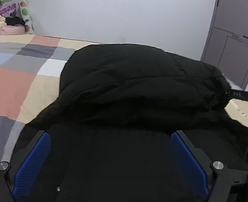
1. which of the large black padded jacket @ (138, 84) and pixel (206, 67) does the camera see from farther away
Pixel (206, 67)
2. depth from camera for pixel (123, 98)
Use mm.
284mm
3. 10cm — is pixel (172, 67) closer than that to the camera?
No
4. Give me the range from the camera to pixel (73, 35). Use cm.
174.0cm
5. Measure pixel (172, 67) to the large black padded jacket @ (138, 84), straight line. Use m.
0.097m
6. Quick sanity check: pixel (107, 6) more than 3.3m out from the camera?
No
